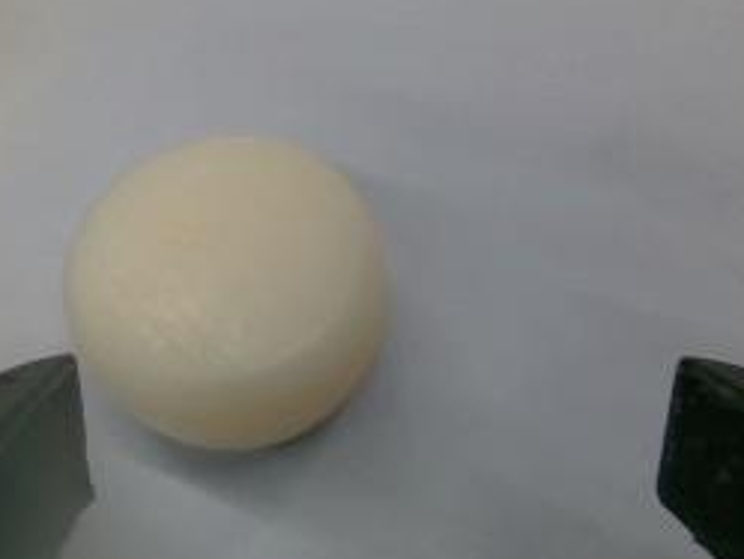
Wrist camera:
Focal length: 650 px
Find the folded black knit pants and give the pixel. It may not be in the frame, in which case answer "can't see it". can't see it
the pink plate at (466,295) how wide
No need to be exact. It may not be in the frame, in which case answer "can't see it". can't see it
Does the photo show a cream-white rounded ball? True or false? True.
